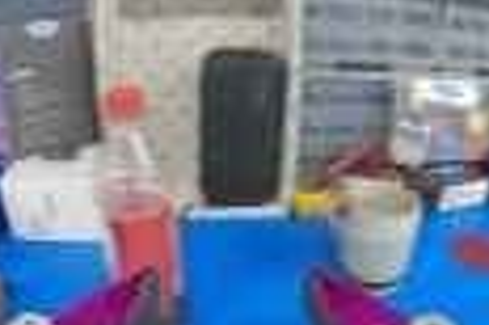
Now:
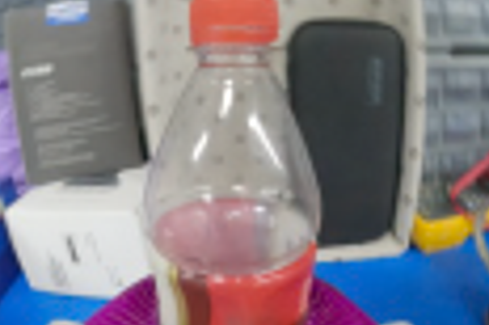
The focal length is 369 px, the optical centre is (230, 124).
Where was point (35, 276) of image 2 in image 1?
[21, 228]
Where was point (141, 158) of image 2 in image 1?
[94, 137]
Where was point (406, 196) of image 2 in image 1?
[284, 175]
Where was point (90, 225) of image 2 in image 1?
[63, 189]
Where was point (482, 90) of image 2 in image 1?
[364, 97]
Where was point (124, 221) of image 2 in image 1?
[86, 185]
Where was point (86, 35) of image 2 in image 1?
[57, 48]
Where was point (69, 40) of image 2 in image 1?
[44, 51]
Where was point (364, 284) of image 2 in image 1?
[252, 235]
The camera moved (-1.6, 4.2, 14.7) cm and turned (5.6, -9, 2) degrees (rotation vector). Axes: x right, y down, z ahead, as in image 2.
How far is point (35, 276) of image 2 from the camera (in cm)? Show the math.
Same point in image 1: (21, 228)
Lens distortion: too large to triangulate
Estimated depth ≈ 31.2 cm
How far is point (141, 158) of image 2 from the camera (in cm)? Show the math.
Same point in image 1: (94, 137)
Lens distortion: too large to triangulate
Estimated depth ≈ 41.6 cm
